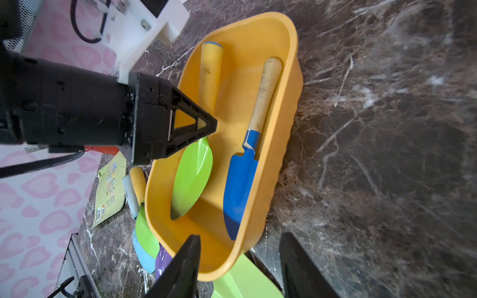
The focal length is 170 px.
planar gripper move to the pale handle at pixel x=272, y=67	41 mm right and 80 mm up
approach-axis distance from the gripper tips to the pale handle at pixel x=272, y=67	156 mm
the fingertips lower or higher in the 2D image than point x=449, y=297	higher
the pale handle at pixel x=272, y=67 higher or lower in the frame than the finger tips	higher
